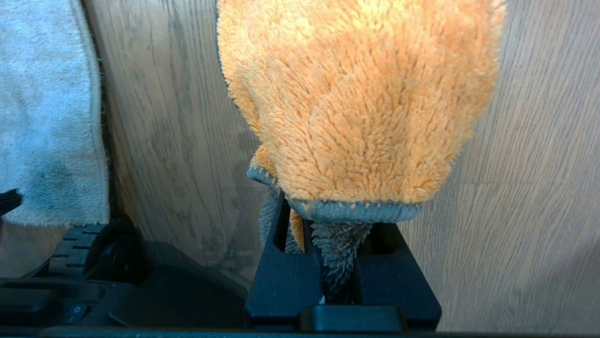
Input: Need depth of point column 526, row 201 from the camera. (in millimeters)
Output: About 484 millimeters.
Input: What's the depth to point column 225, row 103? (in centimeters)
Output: About 43.7 centimeters.
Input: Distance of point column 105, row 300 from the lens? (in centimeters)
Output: About 37.5 centimeters.
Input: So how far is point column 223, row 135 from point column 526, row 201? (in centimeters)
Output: About 49.6 centimeters.
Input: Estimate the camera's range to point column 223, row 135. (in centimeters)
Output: About 45.6 centimeters.
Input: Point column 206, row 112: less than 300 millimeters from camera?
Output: No.
